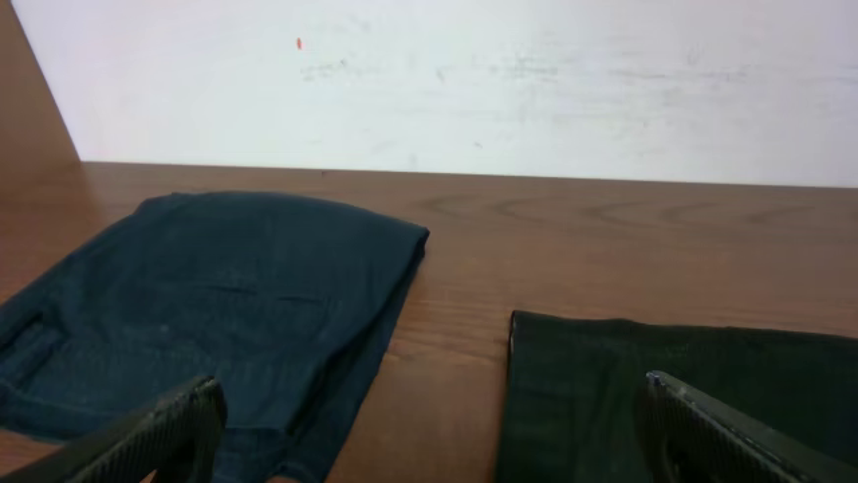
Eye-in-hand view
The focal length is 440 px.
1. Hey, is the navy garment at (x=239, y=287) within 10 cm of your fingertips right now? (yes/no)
no
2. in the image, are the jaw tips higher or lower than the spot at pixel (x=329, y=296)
In the image, the jaw tips appear lower than the spot at pixel (x=329, y=296).
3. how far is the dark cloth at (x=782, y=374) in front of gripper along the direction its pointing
Along the tool axis, the dark cloth at (x=782, y=374) sits beyond the tool tip by 0.158 m.
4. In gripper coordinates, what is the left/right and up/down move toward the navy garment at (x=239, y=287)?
The in-plane displacement from the gripper axis to the navy garment at (x=239, y=287) amounts to 0.141 m to the left and 0.096 m down.
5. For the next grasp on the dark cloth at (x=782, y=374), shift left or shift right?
In the photo, the dark cloth at (x=782, y=374) is found to the right of the gripper.
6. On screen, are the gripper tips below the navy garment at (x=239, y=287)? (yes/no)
Yes.
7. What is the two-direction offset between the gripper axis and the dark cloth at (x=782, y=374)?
The in-plane displacement from the gripper axis to the dark cloth at (x=782, y=374) amounts to 0.243 m to the right and 0.142 m down.
